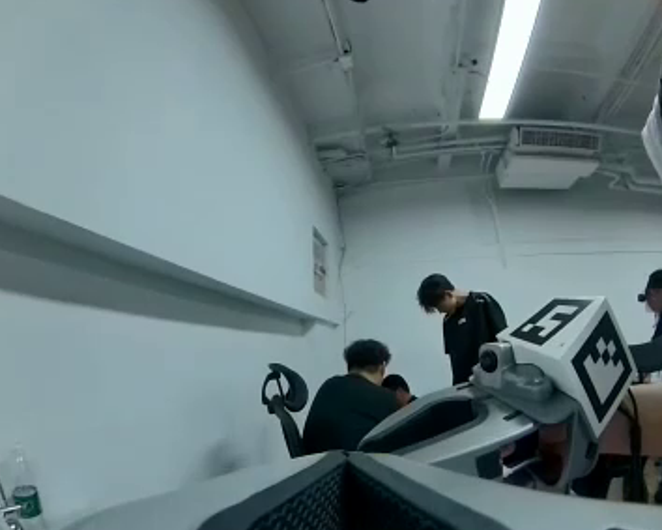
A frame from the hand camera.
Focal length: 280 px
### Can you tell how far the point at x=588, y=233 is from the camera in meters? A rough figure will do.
2.5

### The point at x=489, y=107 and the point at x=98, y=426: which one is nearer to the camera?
point at x=98, y=426

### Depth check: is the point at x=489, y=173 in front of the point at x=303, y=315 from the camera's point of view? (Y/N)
N

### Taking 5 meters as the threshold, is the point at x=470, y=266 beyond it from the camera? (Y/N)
N

